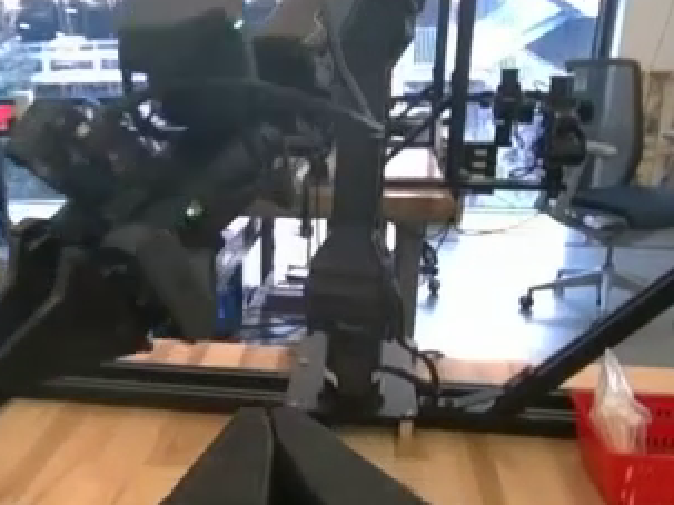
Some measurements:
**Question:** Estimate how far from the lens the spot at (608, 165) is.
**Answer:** 3.487 meters

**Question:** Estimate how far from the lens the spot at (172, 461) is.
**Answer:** 0.621 meters

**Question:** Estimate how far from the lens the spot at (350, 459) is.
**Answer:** 0.085 meters

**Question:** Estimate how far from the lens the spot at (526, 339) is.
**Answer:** 3.138 meters

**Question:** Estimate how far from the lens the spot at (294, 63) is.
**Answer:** 0.412 meters

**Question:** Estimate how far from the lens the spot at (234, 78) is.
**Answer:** 0.356 meters

